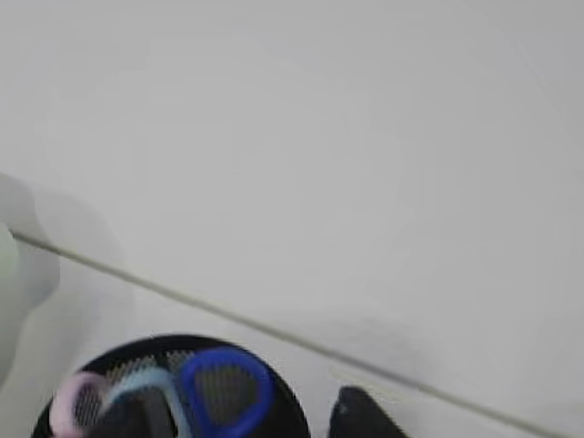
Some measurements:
[request] How far must the jaws travel forward to reach the level of the scissors @ <213, 437> in mm? Just the number.
[reply] 61
[request] how much to nudge the hand left or right for the scissors @ <213, 437>
Report lengths in mm. Just the number. Count right as positive.
[reply] -6
[request] In its own camera frame, must the tool tip rise or drop to point straight at the scissors @ <213, 437>?
[reply] down
